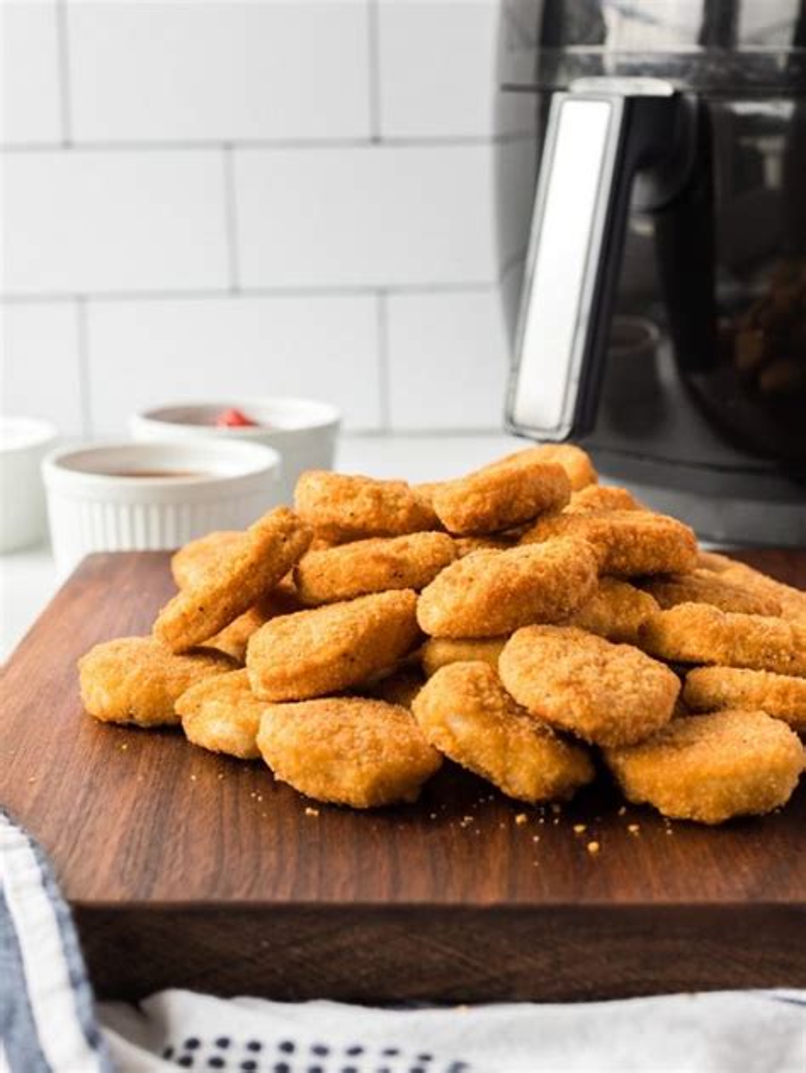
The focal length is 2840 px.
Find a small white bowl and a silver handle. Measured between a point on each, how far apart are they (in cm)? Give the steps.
Small white bowl: pixel (152, 493), depth: about 103.9 cm
Silver handle: pixel (578, 249), depth: about 93.6 cm
Gap across the image: about 16.9 cm
Depth gap = 103.9 - 93.6 = 10.3 cm
Distance = sqrt(gap across the image^2 + depth gap^2) = sqrt(16.9^2 + 10.3^2) = 19.8 cm
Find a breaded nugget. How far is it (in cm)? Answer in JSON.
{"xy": [347, 750], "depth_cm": 77.3}
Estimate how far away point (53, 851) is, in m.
0.76
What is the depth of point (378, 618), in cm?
80.8
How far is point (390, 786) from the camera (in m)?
0.77
